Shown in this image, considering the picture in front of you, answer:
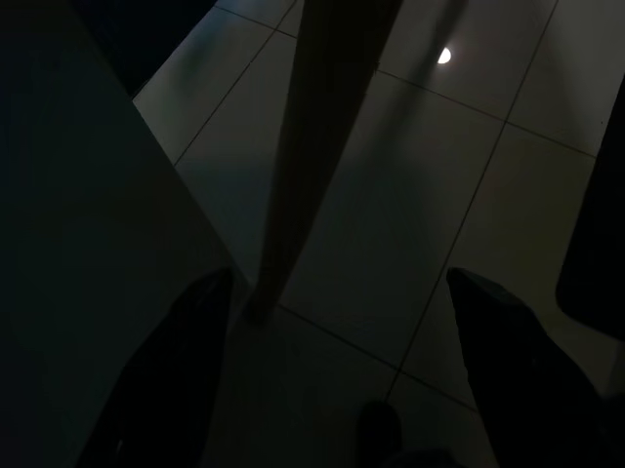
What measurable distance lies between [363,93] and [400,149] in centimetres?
61.4

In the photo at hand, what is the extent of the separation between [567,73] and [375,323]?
29.15 inches

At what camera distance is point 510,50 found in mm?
911

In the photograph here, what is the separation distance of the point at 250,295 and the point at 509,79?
2.473 feet

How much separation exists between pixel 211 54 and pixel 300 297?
1.977ft

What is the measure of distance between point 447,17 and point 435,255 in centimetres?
60.8

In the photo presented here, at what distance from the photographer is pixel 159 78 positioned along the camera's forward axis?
87.6cm

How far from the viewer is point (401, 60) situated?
90.4cm

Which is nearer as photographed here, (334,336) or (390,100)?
(334,336)

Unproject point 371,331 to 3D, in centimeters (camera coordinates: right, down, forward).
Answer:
(10.5, 17.3, 69.6)

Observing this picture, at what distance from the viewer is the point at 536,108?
0.865 metres

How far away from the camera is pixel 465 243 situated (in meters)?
0.759

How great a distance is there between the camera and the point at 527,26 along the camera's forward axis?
0.932 metres

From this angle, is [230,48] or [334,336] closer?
[334,336]

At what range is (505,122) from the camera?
2.800ft

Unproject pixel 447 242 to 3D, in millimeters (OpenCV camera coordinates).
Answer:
(262, 14, 759)

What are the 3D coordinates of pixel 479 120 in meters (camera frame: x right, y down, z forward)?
(0.366, -0.253, 0.855)

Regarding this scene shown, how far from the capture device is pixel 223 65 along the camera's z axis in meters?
0.889

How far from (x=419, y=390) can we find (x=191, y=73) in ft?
2.658

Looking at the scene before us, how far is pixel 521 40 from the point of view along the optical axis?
92.0 centimetres
